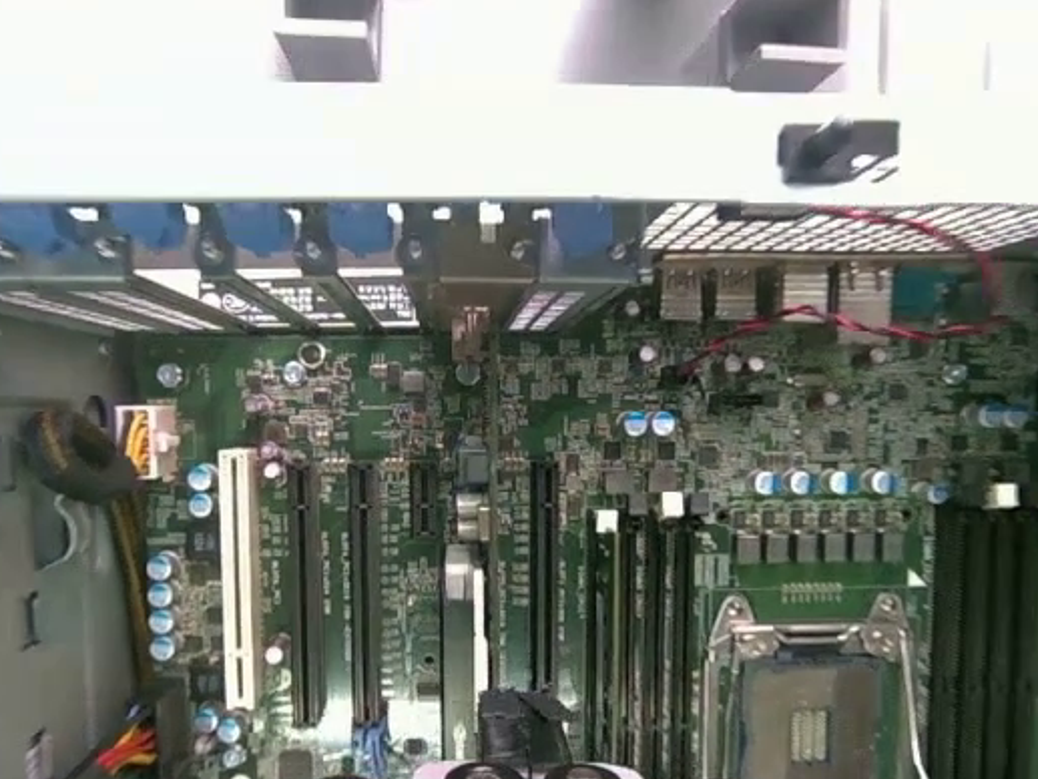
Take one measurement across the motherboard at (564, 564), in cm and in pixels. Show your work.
True size ~ 27.2 cm
Opposite edges: (149, 558), (934, 570)
Size in the image = sqrt((934 - 149)**2 + (570 - 558)**2) = 785 px
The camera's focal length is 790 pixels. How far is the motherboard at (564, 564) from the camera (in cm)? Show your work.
Distance from the camera = focal length * true size / size in the image = 790 * 27.2 / 785 = 27.4 cm
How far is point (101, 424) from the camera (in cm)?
25.3
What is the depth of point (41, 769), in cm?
21.5
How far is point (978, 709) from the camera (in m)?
0.282
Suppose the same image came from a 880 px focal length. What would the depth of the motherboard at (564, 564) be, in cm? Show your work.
Distance from the camera = focal length * true size / size in the image = 880 * 27.2 / 785 = 30.5 cm
